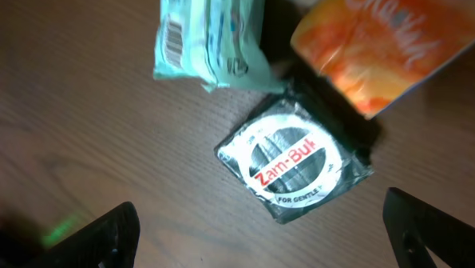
Q: Reading the image from right to left, which do you come to first, the orange Kleenex pack or the green packet near x=208, y=37?
A: the orange Kleenex pack
Q: Would a robot that believes the green packet near x=208, y=37 is further left than the orange Kleenex pack in this view be mistaken?
A: no
